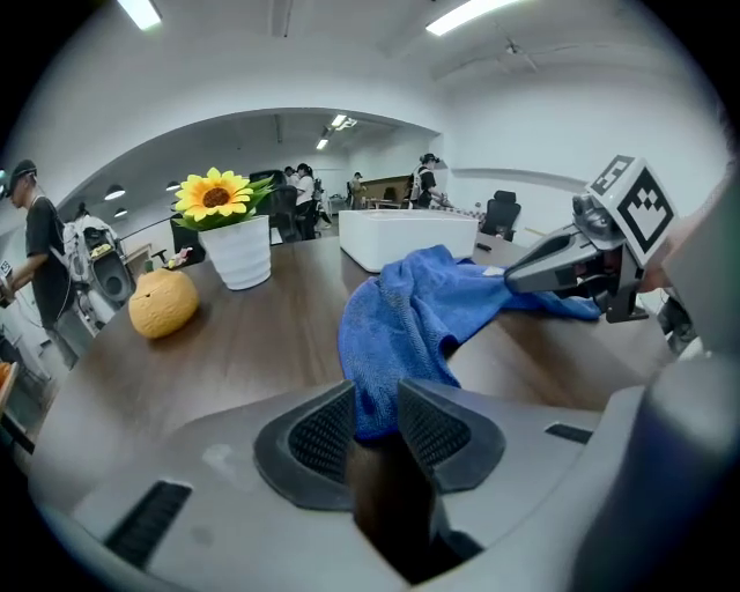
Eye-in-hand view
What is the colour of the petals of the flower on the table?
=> The petals are yellow.
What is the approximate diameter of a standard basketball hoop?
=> About 46 centimetres (18 inches)
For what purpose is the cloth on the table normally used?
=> It is normally used for wiping or drying surfaces and objects.
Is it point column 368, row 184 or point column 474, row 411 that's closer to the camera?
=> point column 474, row 411
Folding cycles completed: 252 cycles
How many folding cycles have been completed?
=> 252 cycles
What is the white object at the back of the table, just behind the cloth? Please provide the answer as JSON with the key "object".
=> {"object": "box"}
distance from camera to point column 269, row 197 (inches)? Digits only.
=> 50.4
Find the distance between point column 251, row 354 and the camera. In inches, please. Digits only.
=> 5.3
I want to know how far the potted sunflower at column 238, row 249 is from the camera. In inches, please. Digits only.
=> 7.8
